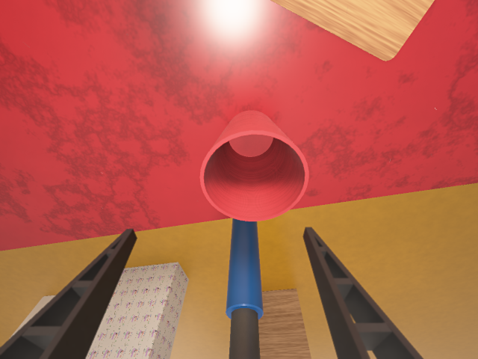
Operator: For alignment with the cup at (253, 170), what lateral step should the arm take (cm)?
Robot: right 2.9 centimetres
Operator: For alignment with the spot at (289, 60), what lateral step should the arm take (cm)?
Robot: right 6.4 centimetres
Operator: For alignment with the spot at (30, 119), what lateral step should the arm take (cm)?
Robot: left 24.8 centimetres
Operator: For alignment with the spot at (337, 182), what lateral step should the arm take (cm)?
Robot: right 15.3 centimetres
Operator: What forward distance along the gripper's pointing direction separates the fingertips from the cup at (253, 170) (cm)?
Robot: ~13.9 centimetres
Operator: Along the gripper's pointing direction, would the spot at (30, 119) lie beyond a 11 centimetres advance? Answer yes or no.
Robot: yes
